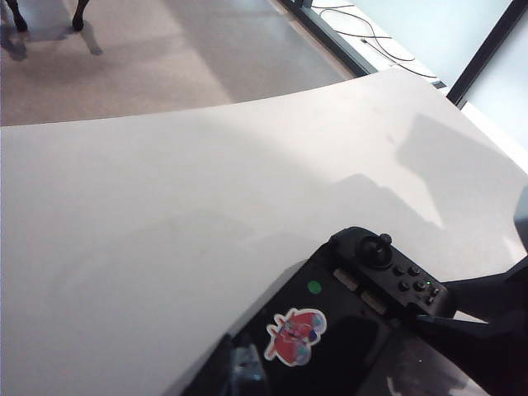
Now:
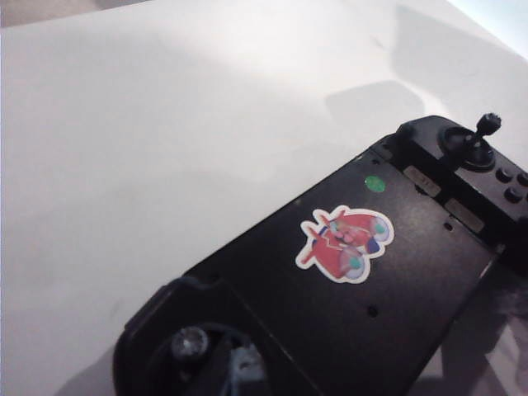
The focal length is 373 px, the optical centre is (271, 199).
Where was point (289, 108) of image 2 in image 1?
[315, 175]
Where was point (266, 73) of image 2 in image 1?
[307, 152]
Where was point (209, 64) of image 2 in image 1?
[273, 144]
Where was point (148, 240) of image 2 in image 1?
[221, 231]
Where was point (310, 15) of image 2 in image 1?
[347, 117]
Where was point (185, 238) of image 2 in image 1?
[239, 234]
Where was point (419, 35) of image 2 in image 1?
[426, 137]
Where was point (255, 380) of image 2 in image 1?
on the gripper
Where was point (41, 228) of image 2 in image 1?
[175, 215]
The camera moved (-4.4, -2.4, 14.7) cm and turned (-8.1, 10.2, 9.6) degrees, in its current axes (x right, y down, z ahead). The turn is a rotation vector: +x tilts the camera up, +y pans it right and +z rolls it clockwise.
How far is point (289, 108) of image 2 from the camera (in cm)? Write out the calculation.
Same point in image 1: (315, 175)
Lens distortion: small
Without the rotation = (315, 175) rotated by (8.1, -10.2, -9.6) degrees = (240, 120)
Shift in x = 240 - 289 = -49 px
Pixels from centre = 240 - 271 = -31 px
Depth = (focal length * move right - pixels from centre * move ahead) / shift = (373 * (-4.4) - (-31) * 14.7) / (-49) = (-1641.2 - (-455.7)) / (-49) = -1185.5 / (-49) = 24.2 cm
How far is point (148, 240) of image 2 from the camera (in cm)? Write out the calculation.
Same point in image 1: (221, 231)
Lens distortion: small
Without the rotation = (221, 231) rotated by (8.1, -10.2, -9.6) degrees = (153, 192)
Shift in y = 192 - 240 = -48 px
Pixels from centre = 192 - 199 = -7 px
Depth = (focal length * move down - pixels from centre * move ahead) / shift = (373 * (-2.4) - (-7) * 14.7) / (-48) = (-895.2 - (-102.9)) / (-48) = -792.3 / (-48) = 16.5 cm
